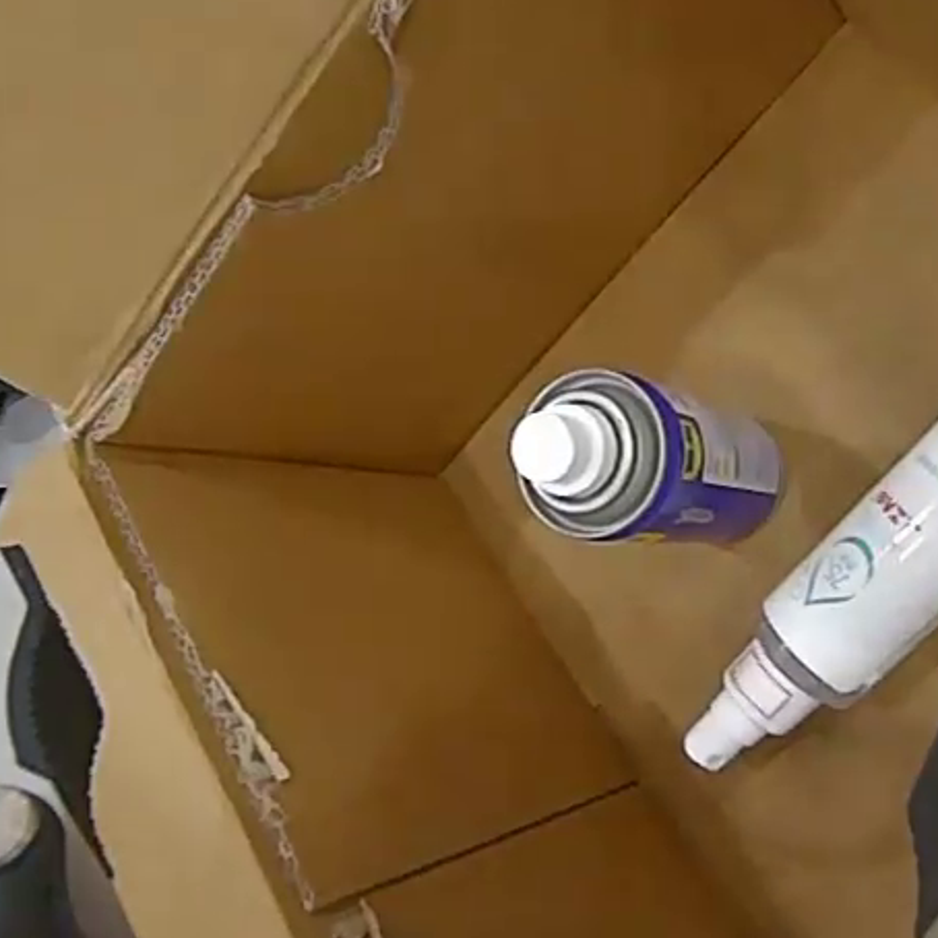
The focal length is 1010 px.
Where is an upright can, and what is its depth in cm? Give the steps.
Pixel: (643, 463)
Edge pixels: (638, 539), (652, 382)
Span in pixels = √((652 − 638)² + (539 − 382)²) = 158 px
Real span ≈ 4.2 cm
Depth = focal length × real span ÷ span in pixels = 1010 × 4.2 ÷ 158 = 26.8 cm
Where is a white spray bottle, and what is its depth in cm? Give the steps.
Pixel: (877, 565)
Edge pixels: (815, 549), (916, 646)
Span in pixels = √((916 − 815)² + (646 − 549)²) = 140 px
Real span ≈ 3.7 cm
Depth = focal length × real span ÷ span in pixels = 1010 × 3.7 ÷ 140 = 26.7 cm
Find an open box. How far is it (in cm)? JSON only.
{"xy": [558, 36], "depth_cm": 26.7}
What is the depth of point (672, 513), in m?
0.277
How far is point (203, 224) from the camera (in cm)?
25.6
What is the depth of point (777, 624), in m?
0.285
